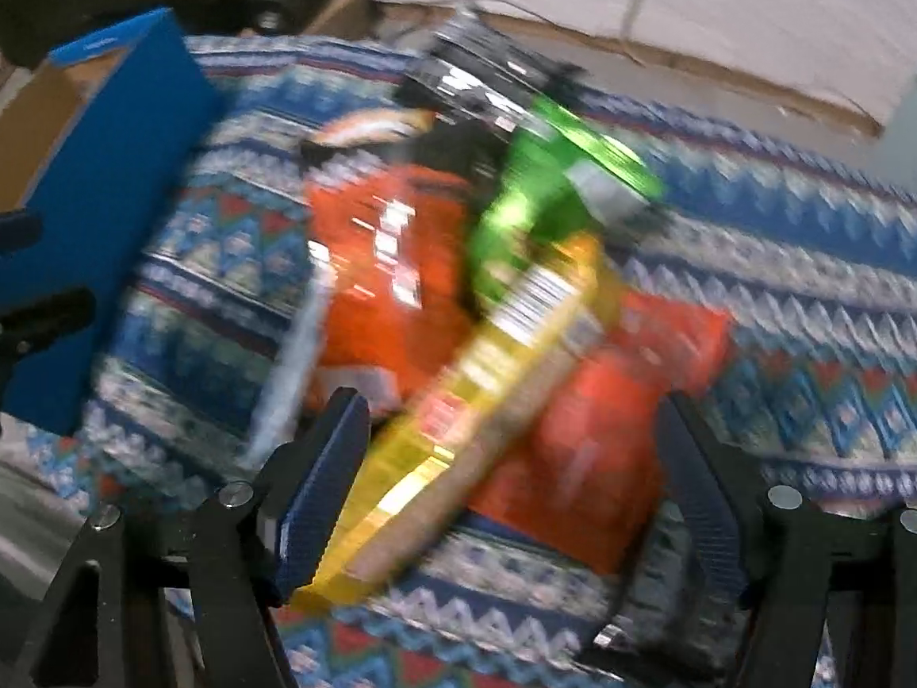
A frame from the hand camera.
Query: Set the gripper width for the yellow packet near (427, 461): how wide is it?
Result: Approximately 1.6 in
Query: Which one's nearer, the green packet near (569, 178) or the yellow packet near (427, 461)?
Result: The yellow packet
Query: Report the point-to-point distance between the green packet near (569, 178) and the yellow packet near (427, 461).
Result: Approximately 5.4 in
